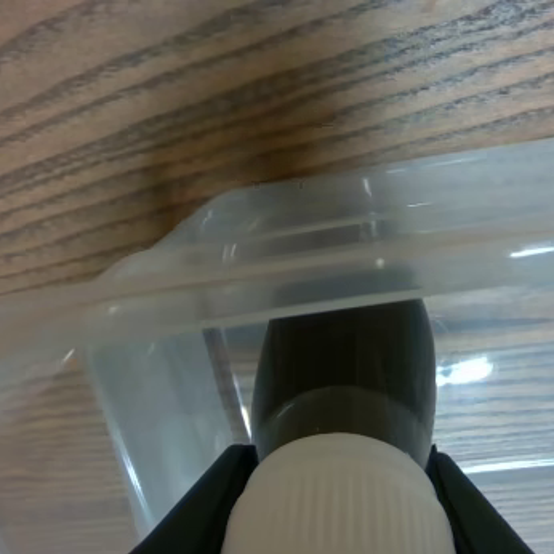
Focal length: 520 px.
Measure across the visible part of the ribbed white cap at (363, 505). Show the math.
Physical size ≈ 2.8 cm
Opposite edges: (236, 505), (439, 505)
Size in pixels = 439 - 236 = 203 px
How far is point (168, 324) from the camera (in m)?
0.166
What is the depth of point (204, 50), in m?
0.138
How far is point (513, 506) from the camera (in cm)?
19.9
